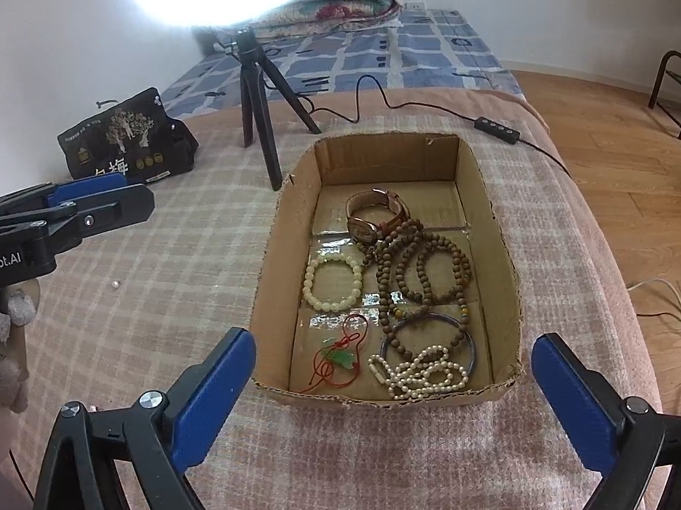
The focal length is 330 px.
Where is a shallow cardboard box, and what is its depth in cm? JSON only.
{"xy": [434, 171], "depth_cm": 36.7}
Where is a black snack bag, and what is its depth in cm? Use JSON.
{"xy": [133, 139], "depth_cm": 37.7}
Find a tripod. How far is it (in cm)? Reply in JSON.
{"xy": [256, 65], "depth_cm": 34.7}
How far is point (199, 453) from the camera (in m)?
0.060
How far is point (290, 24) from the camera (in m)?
0.962
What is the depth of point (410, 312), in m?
0.261
